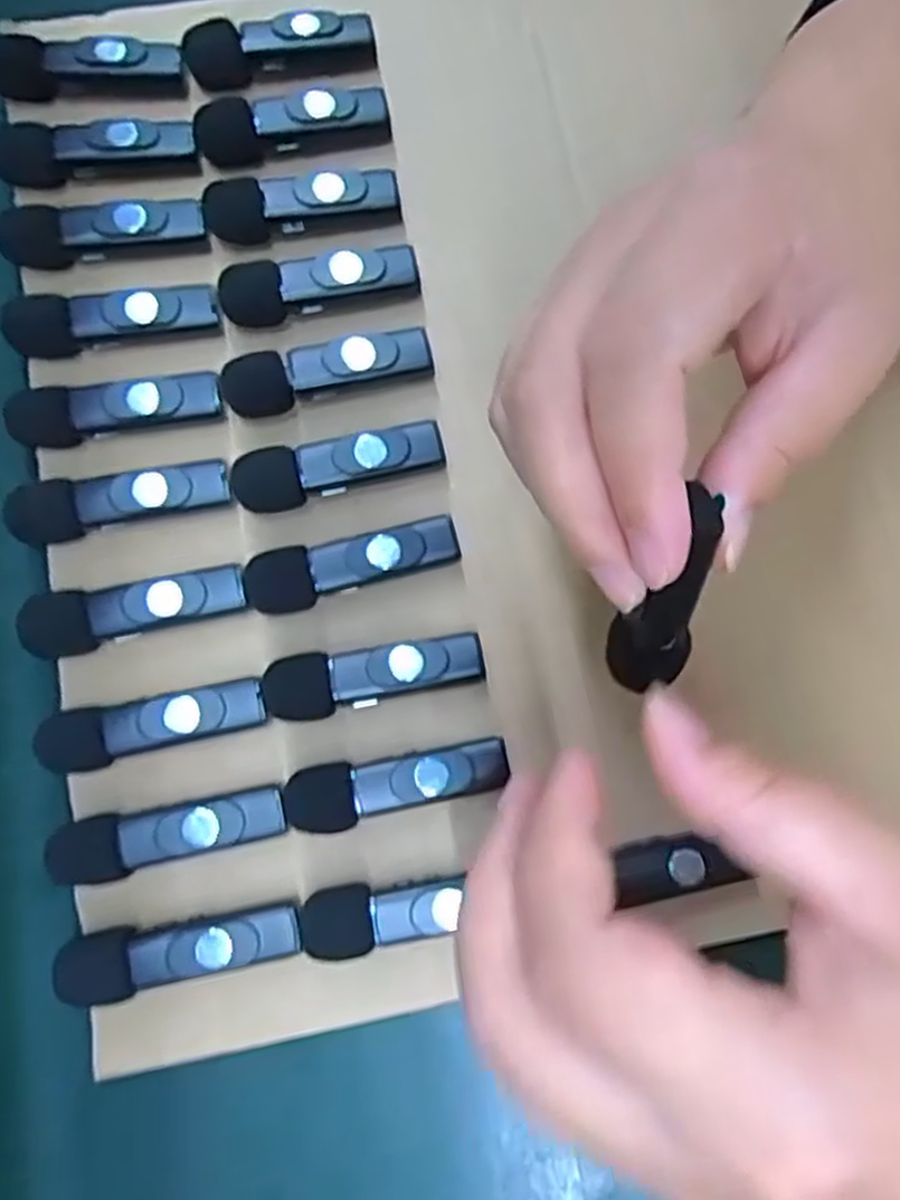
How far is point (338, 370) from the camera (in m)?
0.265
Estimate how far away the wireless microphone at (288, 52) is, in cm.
29.7
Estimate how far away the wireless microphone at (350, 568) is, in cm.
26.3
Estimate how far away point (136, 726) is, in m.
0.241
